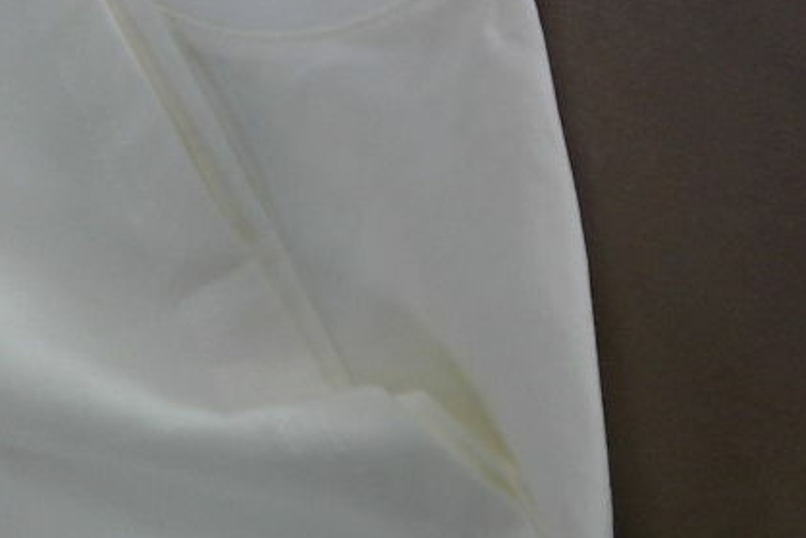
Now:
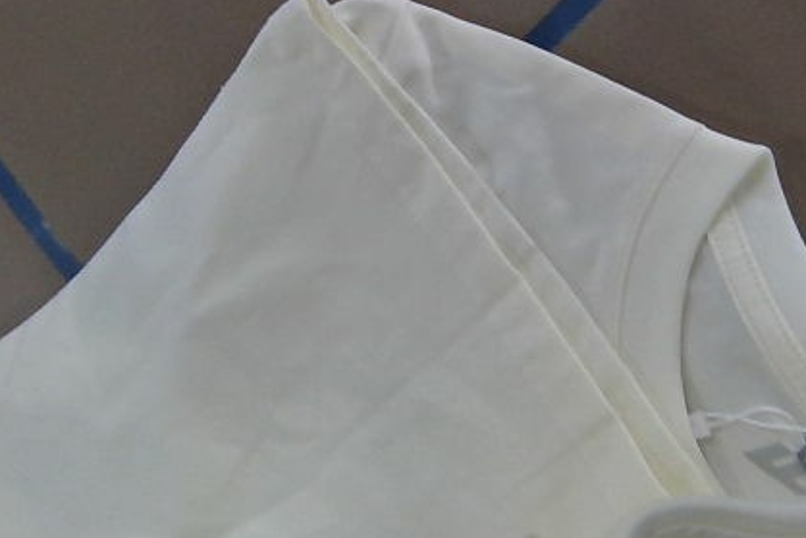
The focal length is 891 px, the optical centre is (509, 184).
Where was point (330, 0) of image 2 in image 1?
out of view
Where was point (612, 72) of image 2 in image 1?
out of view
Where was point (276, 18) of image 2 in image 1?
out of view
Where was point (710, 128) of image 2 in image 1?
out of view
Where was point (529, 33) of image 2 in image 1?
out of view
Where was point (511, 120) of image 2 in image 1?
out of view
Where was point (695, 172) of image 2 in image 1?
out of view
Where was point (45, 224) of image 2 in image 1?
out of view
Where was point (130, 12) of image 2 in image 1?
out of view
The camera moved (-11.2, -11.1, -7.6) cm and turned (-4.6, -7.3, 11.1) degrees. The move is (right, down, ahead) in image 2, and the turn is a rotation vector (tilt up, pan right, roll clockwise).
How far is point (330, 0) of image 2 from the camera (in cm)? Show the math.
In image 1: out of view, so can't triangulate
Depth ≈ 32.5 cm
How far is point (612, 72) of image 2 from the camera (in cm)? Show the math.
In image 1: out of view, so can't triangulate
Depth ≈ 29.7 cm
